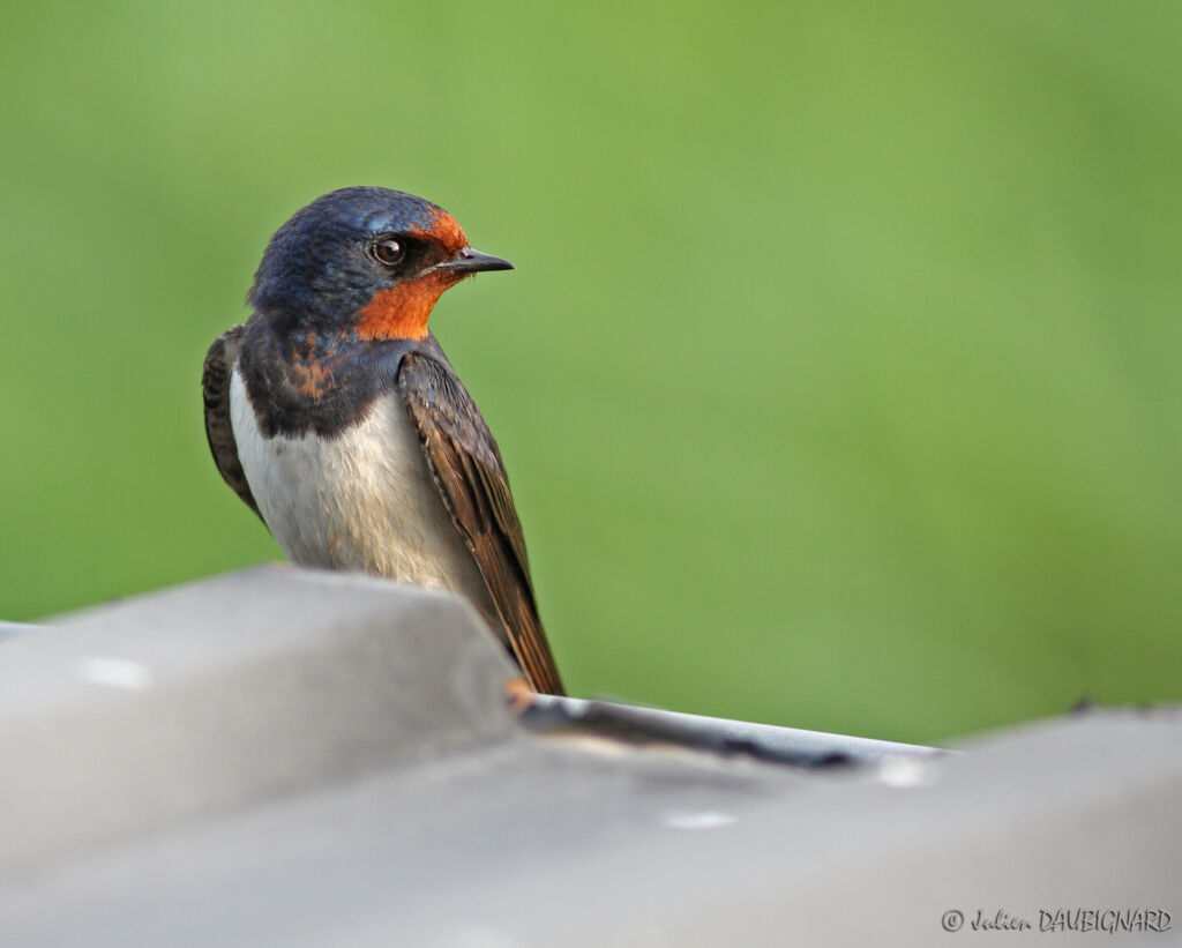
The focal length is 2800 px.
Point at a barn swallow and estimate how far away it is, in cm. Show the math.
Pixel: (373, 411)
Edge pixels: (294, 216), (536, 688)
Size in pixels = sqrt((536 - 294)^2 + (688 - 216)^2) = 530 px
Physical size: about 6.5 cm
Depth = focal length * physical size / size in pixels = 2800 * 6.5 / 530 = 34.3 cm
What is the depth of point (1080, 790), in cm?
18.6
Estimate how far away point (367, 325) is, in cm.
34.1
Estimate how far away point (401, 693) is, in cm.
20.6
